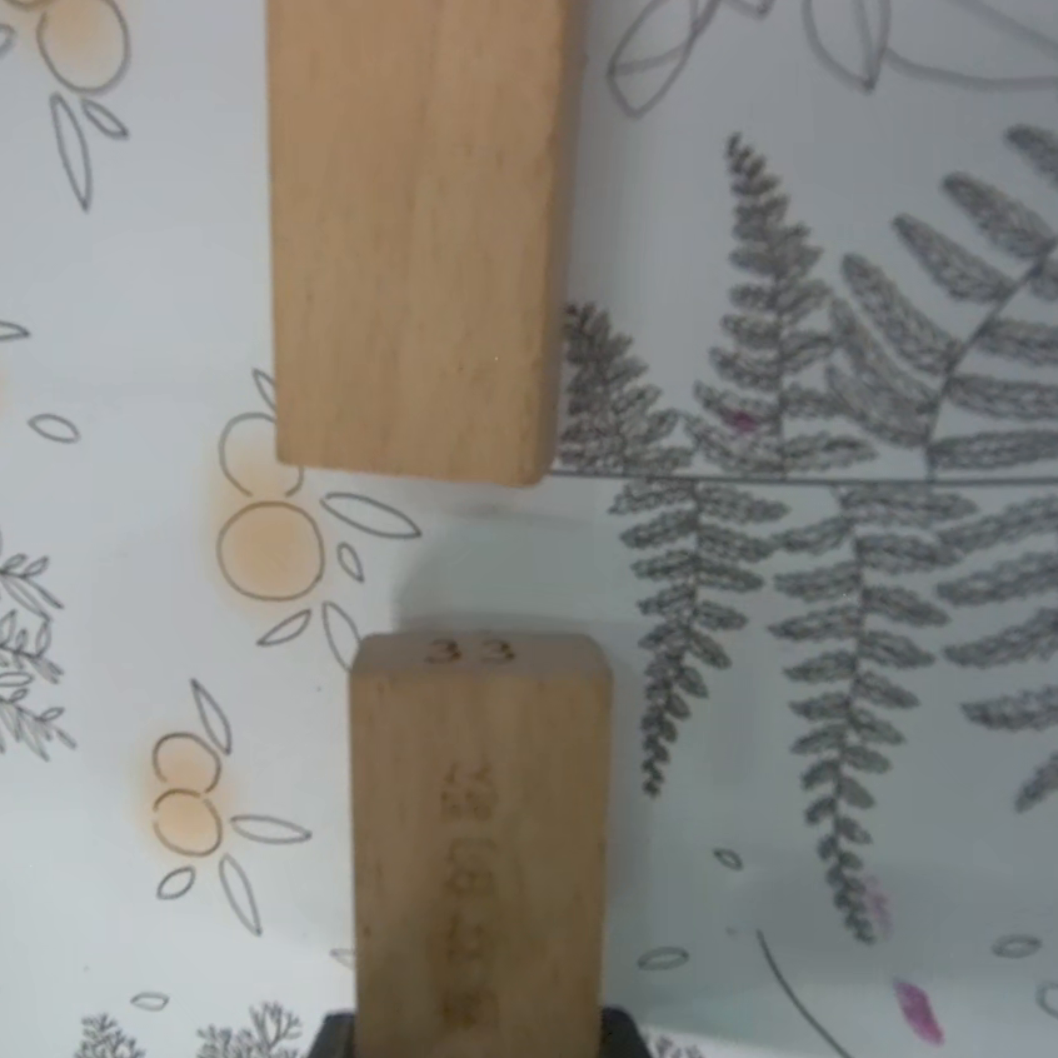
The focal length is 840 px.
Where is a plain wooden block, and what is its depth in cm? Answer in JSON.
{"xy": [482, 715], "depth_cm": 7.8}
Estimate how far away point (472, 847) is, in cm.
8.0
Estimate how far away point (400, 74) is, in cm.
6.8
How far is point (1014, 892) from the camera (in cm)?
9.0
